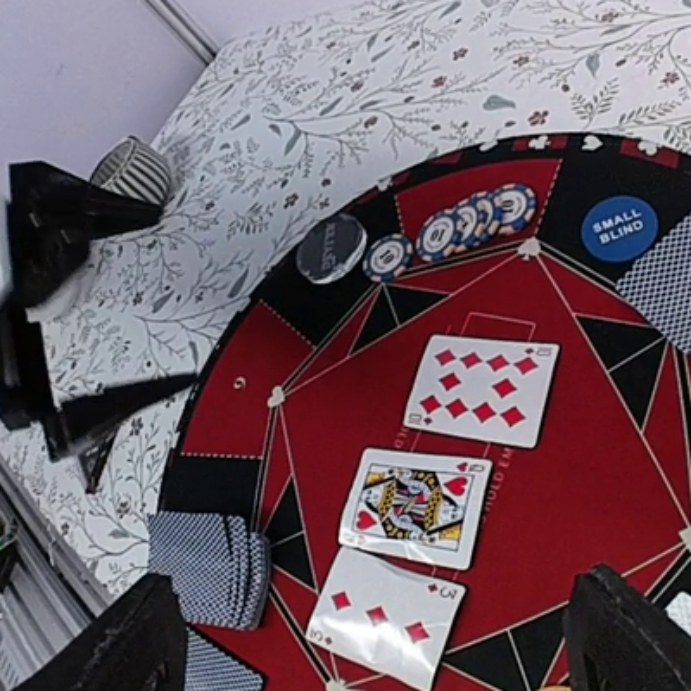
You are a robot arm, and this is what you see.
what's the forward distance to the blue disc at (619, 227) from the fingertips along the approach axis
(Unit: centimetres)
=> Roughly 26 cm
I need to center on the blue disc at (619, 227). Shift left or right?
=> Right
